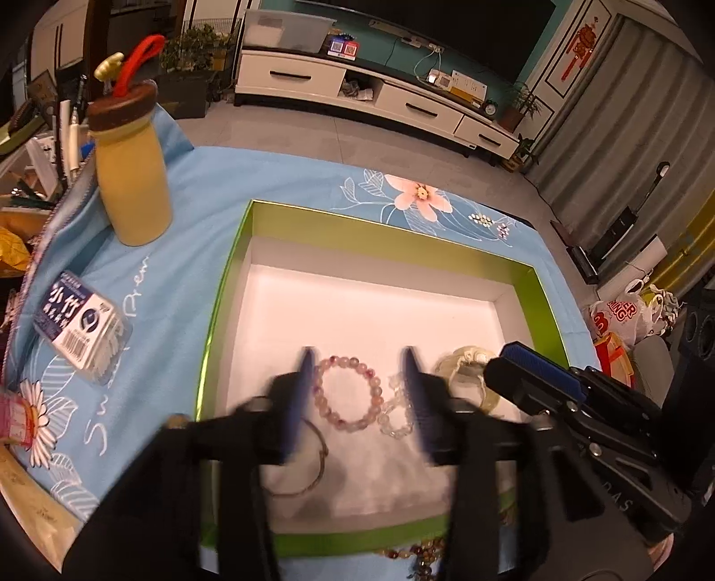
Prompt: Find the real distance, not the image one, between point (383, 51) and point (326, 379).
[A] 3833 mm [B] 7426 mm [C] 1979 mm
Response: C

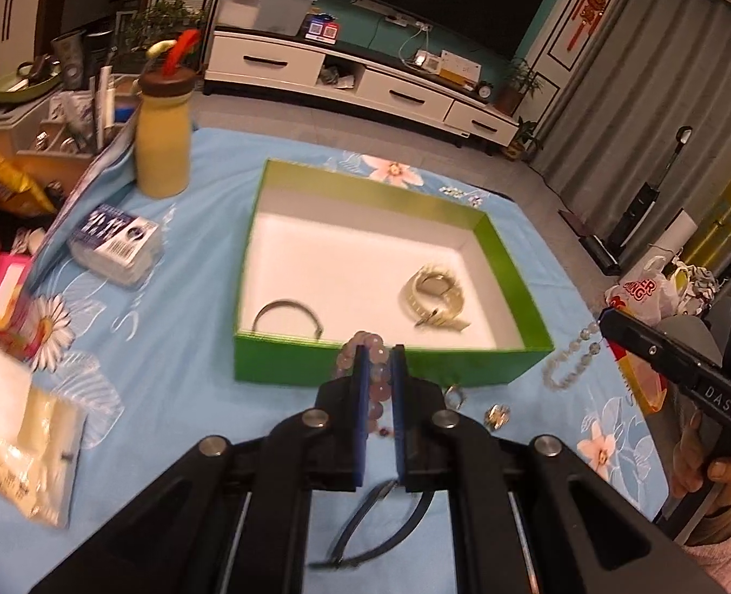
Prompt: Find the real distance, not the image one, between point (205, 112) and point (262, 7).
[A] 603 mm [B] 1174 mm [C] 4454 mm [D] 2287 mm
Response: A

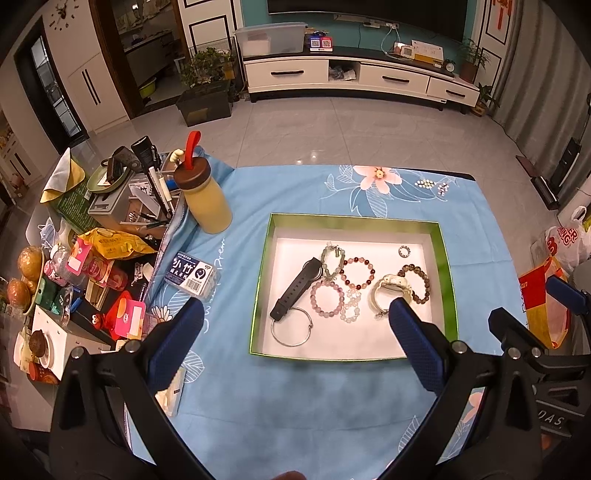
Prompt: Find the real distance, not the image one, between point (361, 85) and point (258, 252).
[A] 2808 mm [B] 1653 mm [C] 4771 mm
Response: B

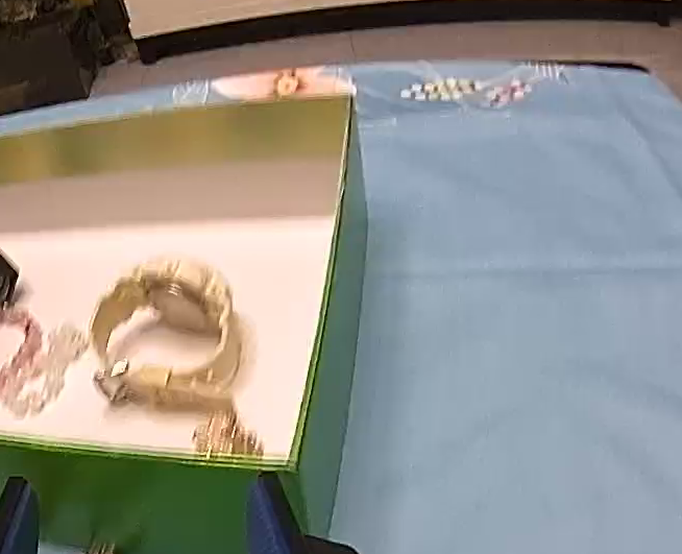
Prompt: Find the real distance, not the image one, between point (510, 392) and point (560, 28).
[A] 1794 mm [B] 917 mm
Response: A

